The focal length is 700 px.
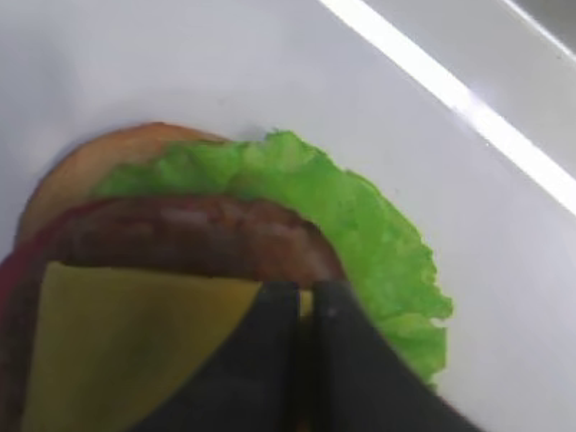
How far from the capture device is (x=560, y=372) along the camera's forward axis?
0.202 m

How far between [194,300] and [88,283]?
0.022m

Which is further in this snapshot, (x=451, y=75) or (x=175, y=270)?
(x=451, y=75)

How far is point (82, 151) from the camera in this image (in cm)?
19.1

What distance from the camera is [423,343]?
7.43 inches

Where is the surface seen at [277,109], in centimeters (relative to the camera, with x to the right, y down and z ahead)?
(-0.3, -3.1, 20.3)

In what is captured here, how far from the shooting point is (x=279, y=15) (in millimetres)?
201

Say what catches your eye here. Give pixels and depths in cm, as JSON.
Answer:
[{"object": "yellow cheese slice", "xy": [119, 358], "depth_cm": 13.8}, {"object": "brown patty", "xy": [191, 240], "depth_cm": 16.3}]

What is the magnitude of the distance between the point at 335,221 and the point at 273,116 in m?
0.042

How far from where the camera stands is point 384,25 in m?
0.200

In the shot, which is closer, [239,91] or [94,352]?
[94,352]

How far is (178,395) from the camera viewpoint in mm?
81

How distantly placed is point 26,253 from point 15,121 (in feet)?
0.174

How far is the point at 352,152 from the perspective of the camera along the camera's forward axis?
0.202 metres

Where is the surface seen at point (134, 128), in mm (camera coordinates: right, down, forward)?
(-42, -24, 192)

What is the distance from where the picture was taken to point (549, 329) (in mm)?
201

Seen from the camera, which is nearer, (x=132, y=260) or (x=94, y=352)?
(x=94, y=352)
